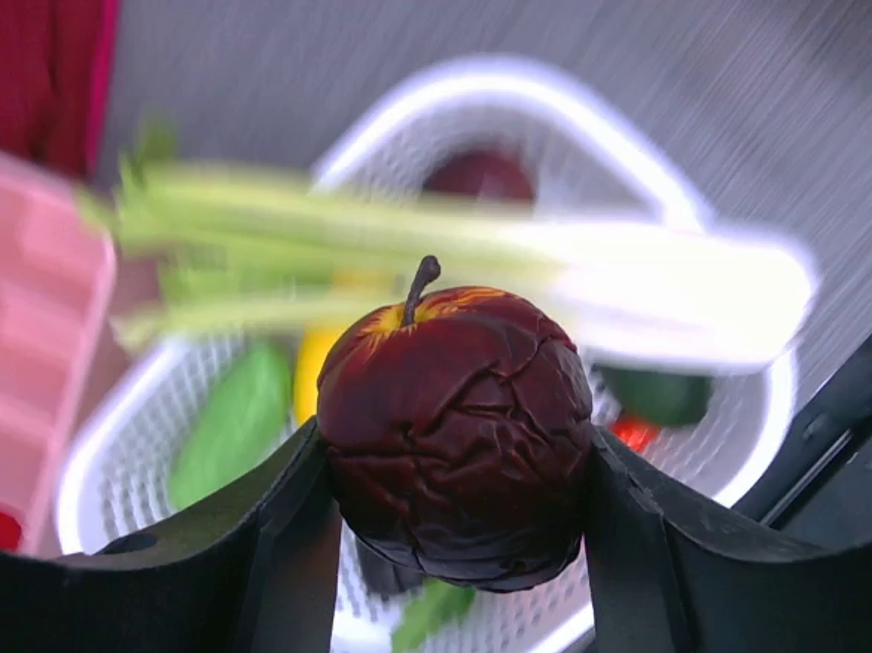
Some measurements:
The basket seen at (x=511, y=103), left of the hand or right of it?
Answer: right
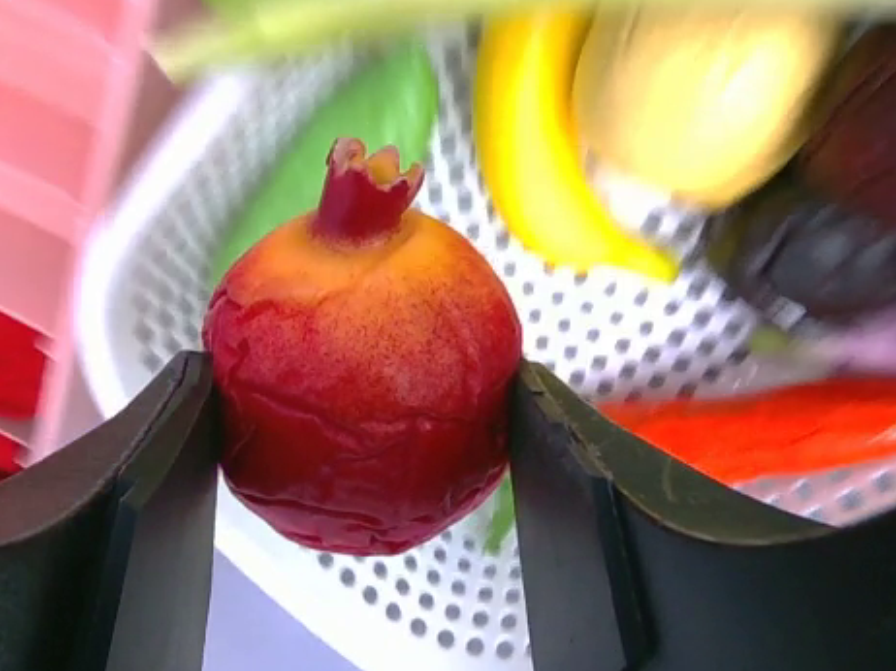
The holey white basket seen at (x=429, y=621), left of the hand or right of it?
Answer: right
